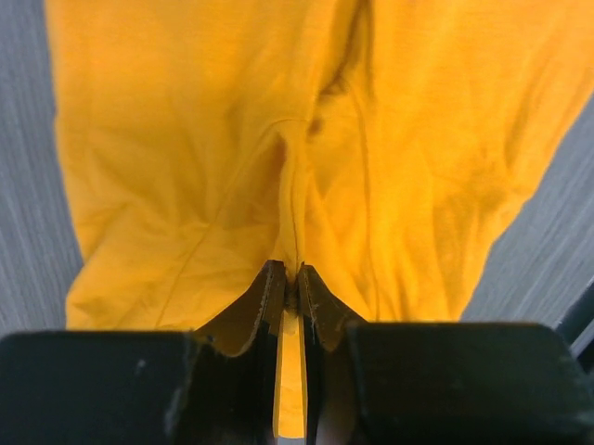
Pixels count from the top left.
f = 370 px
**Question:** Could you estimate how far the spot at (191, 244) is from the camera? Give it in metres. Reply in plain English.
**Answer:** The camera is 0.176 m from the spot at (191, 244).

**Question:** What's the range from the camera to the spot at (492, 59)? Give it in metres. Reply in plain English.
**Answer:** 0.137 m.

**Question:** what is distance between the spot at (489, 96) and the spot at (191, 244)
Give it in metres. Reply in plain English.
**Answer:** They're about 0.145 m apart.

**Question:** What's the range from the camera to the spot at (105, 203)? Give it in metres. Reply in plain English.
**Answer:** Roughly 0.166 m.

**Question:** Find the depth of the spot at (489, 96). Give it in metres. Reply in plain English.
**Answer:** I'd estimate 0.145 m.

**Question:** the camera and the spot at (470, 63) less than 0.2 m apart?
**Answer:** Yes.

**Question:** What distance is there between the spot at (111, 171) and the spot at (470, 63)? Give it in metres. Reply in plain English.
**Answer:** I'd say 0.153 m.

